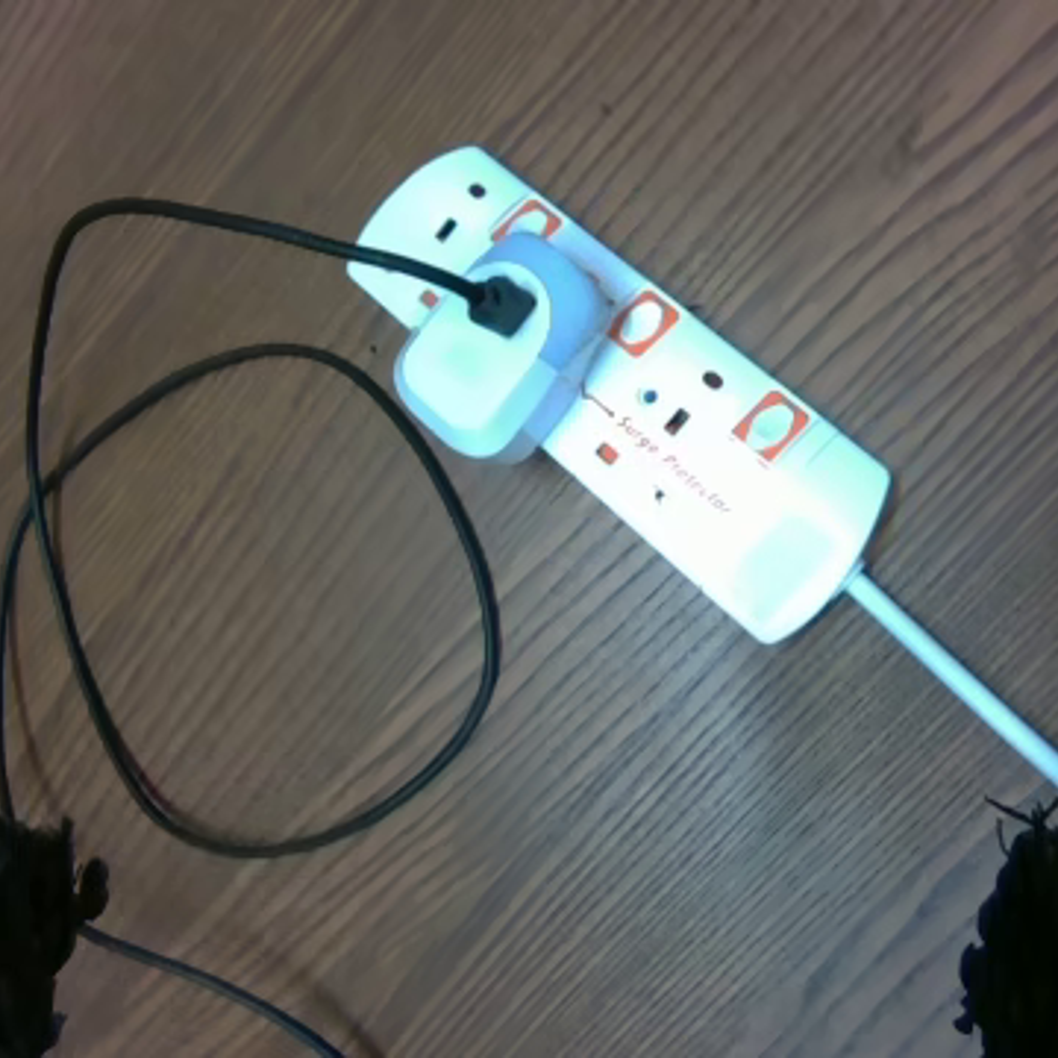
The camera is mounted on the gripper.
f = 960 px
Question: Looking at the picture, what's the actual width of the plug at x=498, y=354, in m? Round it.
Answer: 0.07 meters

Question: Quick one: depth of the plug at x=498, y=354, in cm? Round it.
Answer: 29 centimeters

